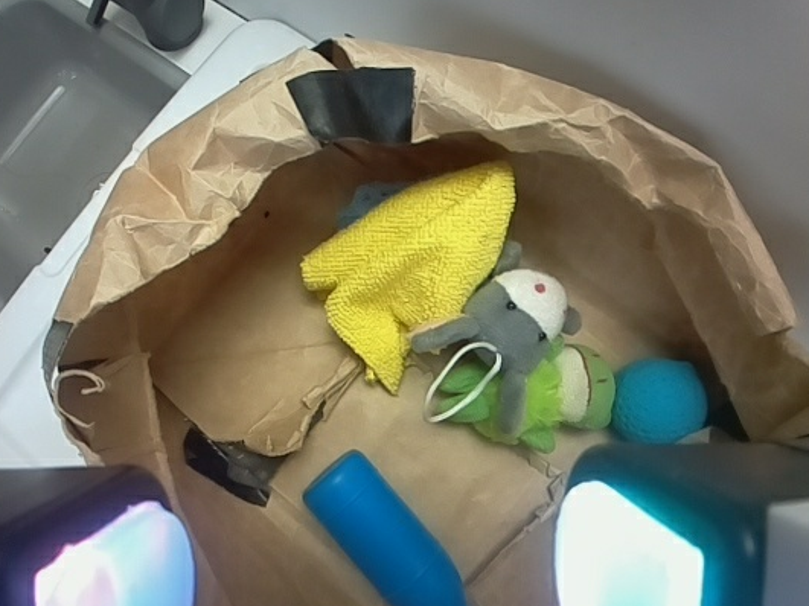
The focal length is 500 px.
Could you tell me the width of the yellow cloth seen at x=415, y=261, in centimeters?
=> 5.4 centimeters
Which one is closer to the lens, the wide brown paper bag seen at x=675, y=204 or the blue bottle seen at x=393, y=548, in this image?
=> The wide brown paper bag
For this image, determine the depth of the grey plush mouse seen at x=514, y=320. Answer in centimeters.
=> 19.1 centimeters
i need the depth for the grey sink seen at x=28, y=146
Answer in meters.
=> 0.372 meters
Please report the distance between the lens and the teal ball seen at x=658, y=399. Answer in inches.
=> 8.0 inches
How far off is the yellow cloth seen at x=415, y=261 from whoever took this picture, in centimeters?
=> 19.3 centimeters
